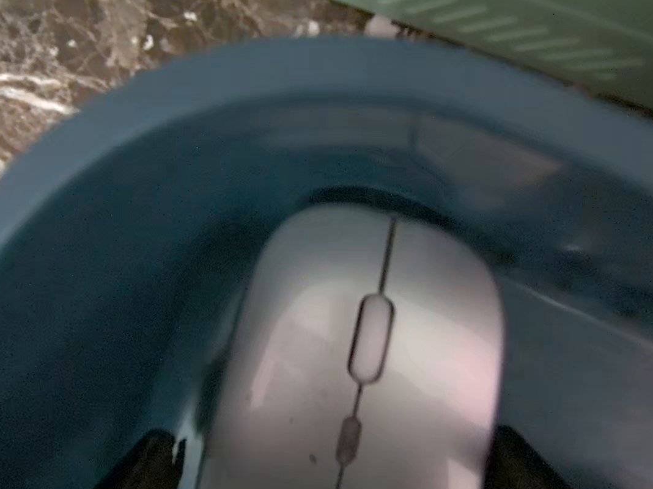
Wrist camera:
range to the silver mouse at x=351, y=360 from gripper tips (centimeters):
3.0
